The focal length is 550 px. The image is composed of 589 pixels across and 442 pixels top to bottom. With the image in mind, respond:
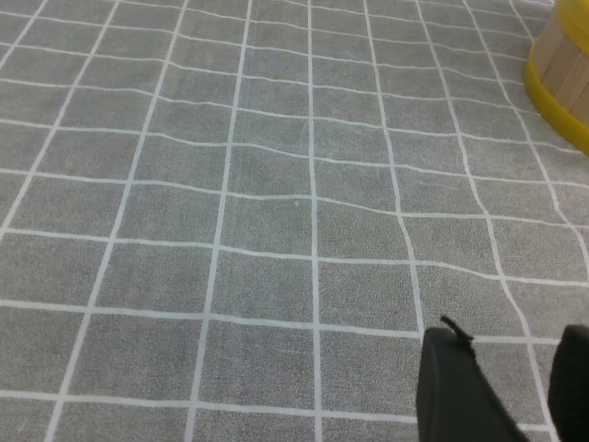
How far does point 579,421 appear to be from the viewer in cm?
10.8

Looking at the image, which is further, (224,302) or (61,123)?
(61,123)

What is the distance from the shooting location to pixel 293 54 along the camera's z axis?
1.333ft

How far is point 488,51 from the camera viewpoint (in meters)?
0.45

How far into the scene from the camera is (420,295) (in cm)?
26.4

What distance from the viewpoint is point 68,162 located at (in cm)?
29.1

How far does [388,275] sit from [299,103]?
0.14m

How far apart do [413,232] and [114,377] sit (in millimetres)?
164

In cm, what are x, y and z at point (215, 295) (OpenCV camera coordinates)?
(-3.5, 3.3, 24.6)

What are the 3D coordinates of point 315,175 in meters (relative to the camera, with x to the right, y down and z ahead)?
(0.012, -0.026, 0.314)

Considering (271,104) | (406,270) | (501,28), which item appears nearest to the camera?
(406,270)

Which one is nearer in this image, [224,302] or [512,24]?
[224,302]

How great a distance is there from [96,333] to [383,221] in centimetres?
15.3

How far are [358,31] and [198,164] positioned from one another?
0.21 metres

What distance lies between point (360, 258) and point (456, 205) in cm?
7.6

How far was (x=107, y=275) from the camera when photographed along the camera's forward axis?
245 millimetres

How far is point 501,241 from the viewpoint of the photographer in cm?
29.9

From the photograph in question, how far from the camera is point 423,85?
40.2 centimetres

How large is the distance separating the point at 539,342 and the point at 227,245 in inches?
5.98

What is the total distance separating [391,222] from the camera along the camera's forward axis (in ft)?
0.97

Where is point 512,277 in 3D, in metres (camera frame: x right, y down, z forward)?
(0.110, 0.029, 0.281)

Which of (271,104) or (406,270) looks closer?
(406,270)

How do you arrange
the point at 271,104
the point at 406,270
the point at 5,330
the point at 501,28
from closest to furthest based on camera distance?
the point at 5,330 < the point at 406,270 < the point at 271,104 < the point at 501,28
